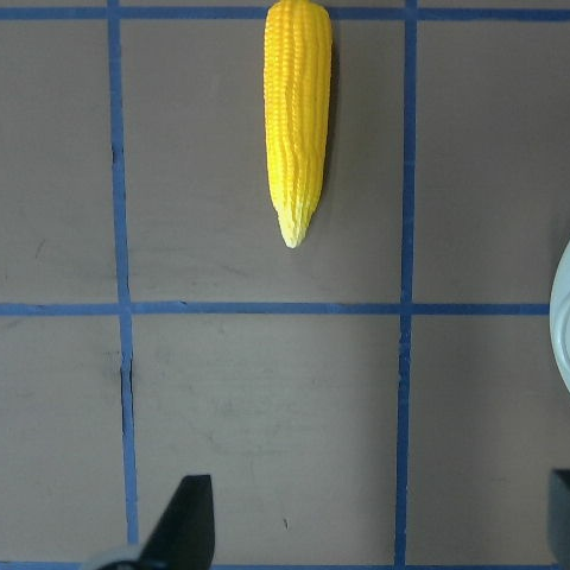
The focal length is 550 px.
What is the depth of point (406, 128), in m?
0.450
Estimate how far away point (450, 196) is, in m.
0.456
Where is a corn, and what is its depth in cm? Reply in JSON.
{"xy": [297, 29], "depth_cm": 39.8}
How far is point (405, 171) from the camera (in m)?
0.454
